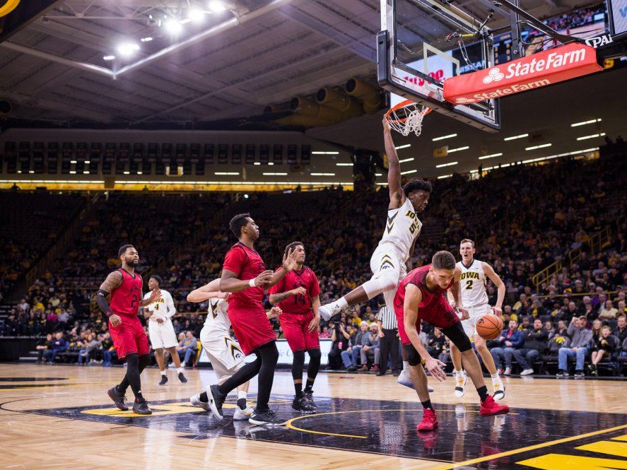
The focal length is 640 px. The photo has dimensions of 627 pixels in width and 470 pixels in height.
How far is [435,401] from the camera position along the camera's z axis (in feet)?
26.9

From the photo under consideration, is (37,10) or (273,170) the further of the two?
(273,170)

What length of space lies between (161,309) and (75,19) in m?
11.6

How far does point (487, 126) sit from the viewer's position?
413 inches

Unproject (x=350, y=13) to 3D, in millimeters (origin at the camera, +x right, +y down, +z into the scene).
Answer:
(1120, -6727, 19353)

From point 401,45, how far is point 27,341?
2050 centimetres

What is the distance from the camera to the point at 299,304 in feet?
25.8

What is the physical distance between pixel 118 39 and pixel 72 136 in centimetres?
1249

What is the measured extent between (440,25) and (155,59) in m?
14.2

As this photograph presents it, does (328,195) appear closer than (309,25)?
No

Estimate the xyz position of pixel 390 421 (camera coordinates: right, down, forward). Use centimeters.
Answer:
(77, 186, 636)

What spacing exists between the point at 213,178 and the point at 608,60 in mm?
23563

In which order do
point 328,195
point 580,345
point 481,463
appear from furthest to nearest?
point 328,195, point 580,345, point 481,463

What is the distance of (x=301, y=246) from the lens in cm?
702

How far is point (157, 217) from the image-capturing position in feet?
112

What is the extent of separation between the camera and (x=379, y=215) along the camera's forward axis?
1118 inches

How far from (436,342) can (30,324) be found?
16784mm

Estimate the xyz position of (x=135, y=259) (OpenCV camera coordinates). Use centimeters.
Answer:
(-211, 29, 762)

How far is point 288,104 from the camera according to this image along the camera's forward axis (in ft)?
91.4

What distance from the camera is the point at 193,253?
31040 mm

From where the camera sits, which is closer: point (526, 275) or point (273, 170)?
point (526, 275)

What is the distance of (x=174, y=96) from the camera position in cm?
2767

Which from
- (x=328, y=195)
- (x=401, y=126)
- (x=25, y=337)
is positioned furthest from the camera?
(x=328, y=195)
